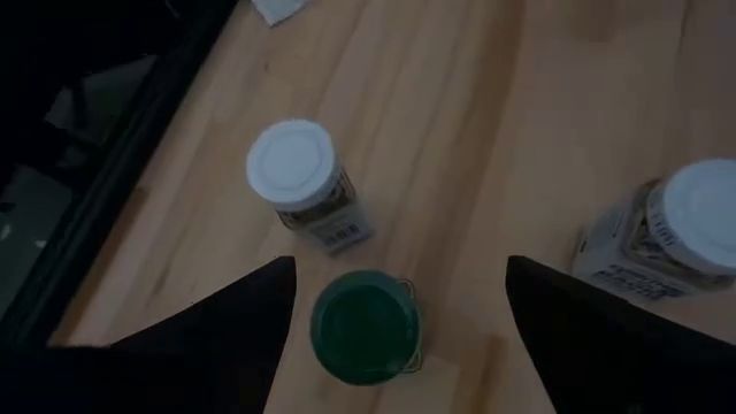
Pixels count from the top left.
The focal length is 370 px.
Quick check: width of the green-lidded jar? Tell me briefly. Answer: Roughly 4.4 centimeters.
Looking at this photo, what's the depth of the green-lidded jar? Tell me briefly. Answer: Maybe 14.6 centimeters.
